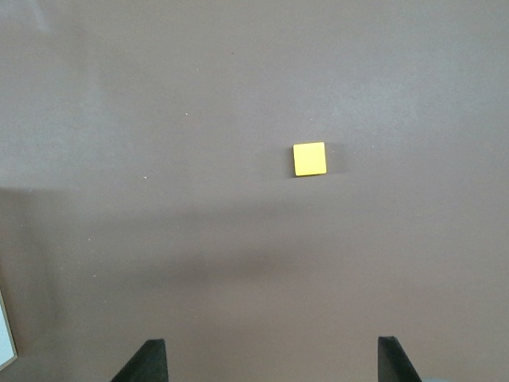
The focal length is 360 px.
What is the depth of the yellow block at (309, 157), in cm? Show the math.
Actual size ≈ 5.1 cm
Endpoints: (308, 142), (311, 174)
Size in the image = √((311 − 308)² + (174 − 142)²) = 32 px
Depth = focal length × actual size / size in the image = 360 × 5.1 / 32 = 57.4 cm
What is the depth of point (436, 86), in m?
0.59
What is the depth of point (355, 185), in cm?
62.6
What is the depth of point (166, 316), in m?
0.69
